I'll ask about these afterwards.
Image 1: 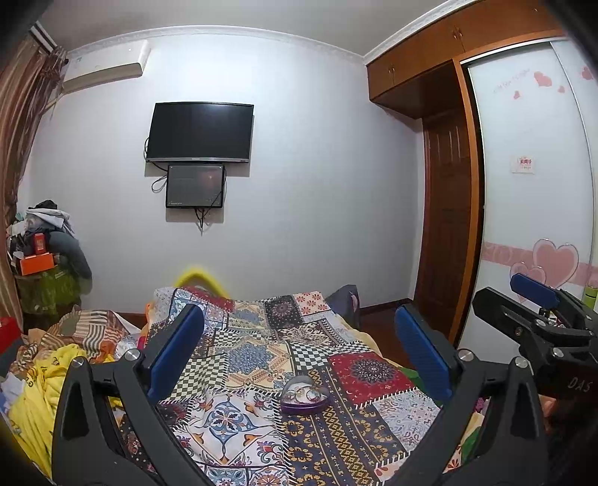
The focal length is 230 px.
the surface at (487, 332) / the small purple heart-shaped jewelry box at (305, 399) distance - 1.12 metres
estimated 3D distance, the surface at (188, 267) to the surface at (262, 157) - 0.94 metres
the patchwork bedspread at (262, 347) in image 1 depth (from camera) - 0.56 metres
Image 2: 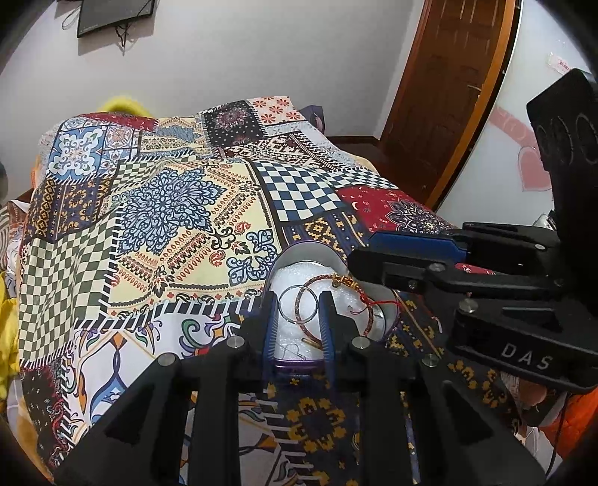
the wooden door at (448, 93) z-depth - 1.12 metres
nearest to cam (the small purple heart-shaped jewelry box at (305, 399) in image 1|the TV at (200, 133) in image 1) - the small purple heart-shaped jewelry box
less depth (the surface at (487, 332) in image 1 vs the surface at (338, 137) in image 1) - the surface at (487, 332) in image 1
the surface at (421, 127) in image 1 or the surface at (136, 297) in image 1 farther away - the surface at (421, 127) in image 1
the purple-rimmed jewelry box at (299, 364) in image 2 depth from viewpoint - 0.12 metres
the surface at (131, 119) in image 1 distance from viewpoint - 1.14 metres
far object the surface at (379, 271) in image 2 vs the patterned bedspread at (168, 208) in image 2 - the patterned bedspread at (168, 208) in image 2
